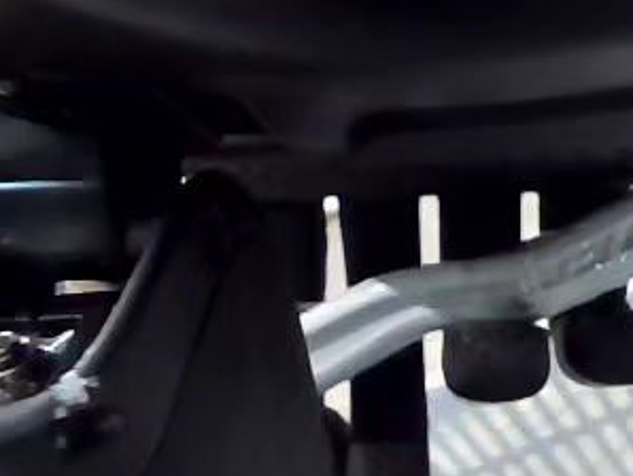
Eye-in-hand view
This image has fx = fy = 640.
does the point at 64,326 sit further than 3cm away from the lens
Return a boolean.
True
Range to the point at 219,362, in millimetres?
65mm.
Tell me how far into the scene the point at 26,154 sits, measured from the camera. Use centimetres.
6.4cm.
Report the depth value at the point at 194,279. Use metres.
0.062m.
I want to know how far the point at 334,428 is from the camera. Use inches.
4.6in.
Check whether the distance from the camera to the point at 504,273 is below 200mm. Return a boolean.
True
